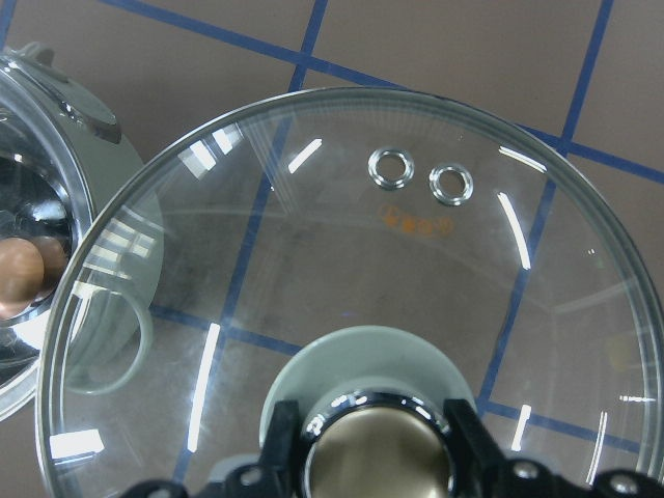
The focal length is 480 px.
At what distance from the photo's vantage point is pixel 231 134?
0.194 metres

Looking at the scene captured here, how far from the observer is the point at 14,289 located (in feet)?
1.050

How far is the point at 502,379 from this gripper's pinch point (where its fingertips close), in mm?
242

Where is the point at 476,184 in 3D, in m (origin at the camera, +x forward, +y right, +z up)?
(0.197, 0.057, 0.025)

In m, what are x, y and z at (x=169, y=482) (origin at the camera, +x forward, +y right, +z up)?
(0.105, -0.037, -0.052)

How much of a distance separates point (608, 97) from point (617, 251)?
0.962 feet

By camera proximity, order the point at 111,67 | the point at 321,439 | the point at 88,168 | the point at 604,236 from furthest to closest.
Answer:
the point at 111,67
the point at 88,168
the point at 604,236
the point at 321,439

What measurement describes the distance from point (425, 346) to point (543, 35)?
0.365 metres

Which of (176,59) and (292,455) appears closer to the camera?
(292,455)

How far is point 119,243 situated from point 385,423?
0.129m

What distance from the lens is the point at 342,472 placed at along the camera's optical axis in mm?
123

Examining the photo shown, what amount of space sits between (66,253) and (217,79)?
18.1cm

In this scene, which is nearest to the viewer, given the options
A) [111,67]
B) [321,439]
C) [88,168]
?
[321,439]

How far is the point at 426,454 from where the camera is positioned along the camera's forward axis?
12.4cm

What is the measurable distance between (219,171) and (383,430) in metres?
0.124

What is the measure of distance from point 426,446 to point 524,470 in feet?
0.082

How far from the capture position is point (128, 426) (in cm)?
19.8

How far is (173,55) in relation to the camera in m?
0.396

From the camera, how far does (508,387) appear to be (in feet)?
1.164

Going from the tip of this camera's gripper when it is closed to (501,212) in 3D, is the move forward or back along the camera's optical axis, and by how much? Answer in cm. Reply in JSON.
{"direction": "forward", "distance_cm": 4.2}

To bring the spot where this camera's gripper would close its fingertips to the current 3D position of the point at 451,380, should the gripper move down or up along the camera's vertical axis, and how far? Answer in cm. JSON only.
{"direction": "up", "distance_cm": 1.8}

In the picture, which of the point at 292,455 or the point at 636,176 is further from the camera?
the point at 636,176

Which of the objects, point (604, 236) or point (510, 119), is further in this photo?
point (510, 119)

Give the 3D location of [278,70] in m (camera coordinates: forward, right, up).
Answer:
(0.401, -0.050, 0.147)

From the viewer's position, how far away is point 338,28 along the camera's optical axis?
0.402 metres

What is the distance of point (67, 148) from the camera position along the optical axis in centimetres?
26.8

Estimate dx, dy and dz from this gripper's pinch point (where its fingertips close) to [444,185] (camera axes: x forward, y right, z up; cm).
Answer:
(4.2, 3.4, 8.6)
